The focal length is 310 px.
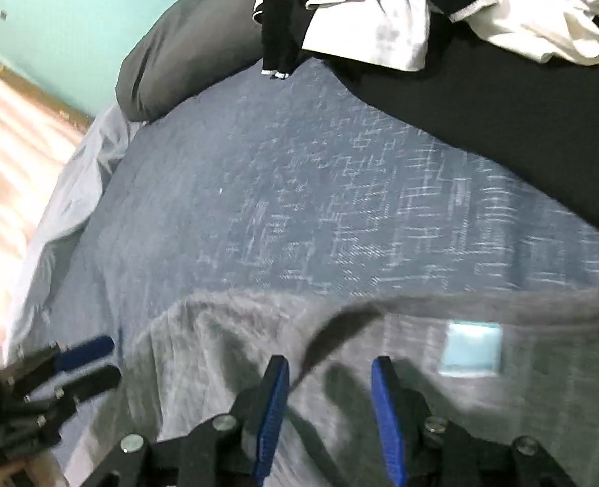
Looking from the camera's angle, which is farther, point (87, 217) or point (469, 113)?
point (87, 217)

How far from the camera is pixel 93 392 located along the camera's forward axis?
0.16 m

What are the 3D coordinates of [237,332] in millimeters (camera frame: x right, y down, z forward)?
(-37, 51, 174)

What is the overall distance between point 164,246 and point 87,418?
0.828 feet

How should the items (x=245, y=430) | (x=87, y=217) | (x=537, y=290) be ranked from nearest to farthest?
1. (x=245, y=430)
2. (x=537, y=290)
3. (x=87, y=217)

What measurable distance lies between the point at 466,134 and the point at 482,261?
82mm

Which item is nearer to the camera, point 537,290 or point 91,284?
point 537,290

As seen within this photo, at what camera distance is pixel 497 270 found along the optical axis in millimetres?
117

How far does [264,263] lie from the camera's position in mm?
205

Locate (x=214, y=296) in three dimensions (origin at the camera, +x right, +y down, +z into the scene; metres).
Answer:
(-0.054, 0.032, 0.188)

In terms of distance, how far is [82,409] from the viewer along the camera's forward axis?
1.020 feet

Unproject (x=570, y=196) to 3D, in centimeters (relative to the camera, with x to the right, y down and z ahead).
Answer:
(12.3, -2.7, 10.2)

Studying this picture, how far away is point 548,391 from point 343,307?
0.308 feet

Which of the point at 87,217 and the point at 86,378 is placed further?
the point at 87,217

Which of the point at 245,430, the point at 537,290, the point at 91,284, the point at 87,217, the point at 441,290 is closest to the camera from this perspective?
the point at 245,430

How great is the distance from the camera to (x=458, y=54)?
0.17 metres

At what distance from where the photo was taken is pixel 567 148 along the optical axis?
107 mm

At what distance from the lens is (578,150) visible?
103 millimetres

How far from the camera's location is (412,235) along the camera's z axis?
153 millimetres

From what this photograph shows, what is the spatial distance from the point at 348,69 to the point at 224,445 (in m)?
0.30

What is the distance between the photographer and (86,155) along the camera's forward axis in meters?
0.97

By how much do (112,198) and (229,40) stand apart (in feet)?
1.54

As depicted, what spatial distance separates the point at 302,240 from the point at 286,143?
0.12 meters
